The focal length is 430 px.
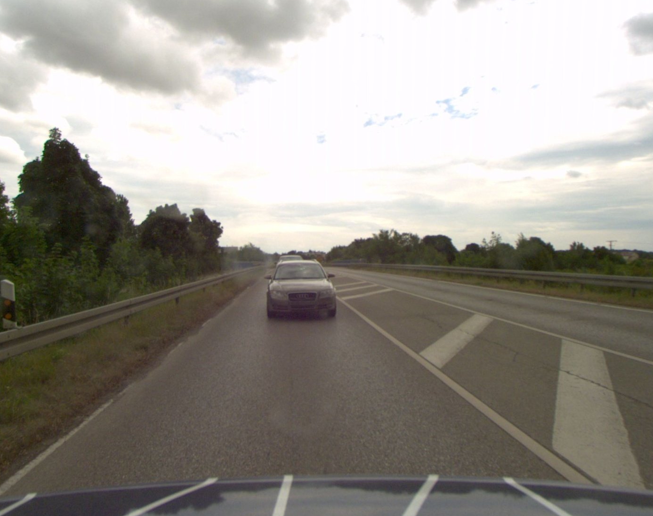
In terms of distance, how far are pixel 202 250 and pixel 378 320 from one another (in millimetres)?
37794

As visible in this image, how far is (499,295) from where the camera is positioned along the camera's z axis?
52.6 ft

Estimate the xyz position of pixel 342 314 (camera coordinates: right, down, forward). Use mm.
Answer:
(357, 1588, 12163)

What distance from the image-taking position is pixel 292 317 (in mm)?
11124

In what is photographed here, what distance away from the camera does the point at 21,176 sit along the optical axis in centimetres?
1756

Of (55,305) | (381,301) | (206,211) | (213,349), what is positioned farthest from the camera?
(206,211)

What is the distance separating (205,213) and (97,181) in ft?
99.4

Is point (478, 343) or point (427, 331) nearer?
point (478, 343)

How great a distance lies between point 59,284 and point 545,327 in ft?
33.4

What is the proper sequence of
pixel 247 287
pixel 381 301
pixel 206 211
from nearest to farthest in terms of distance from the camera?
1. pixel 381 301
2. pixel 247 287
3. pixel 206 211

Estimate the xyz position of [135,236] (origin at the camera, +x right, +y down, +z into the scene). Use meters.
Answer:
(-17.39, -1.96, 37.15)

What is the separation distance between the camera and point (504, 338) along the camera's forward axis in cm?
834

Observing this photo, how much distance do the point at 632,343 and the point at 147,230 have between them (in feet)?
127

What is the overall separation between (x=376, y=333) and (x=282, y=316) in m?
2.32

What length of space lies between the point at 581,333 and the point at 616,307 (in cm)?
442

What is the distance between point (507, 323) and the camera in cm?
1004

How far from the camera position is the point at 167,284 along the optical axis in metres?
17.3

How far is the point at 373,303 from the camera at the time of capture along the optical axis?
1444 centimetres

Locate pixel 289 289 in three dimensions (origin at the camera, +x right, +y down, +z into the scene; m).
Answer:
(-0.96, 0.78, 10.40)

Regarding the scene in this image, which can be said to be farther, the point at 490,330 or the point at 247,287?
the point at 247,287

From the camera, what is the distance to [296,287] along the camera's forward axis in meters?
10.6

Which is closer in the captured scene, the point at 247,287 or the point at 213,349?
the point at 213,349

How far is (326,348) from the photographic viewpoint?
25.1ft
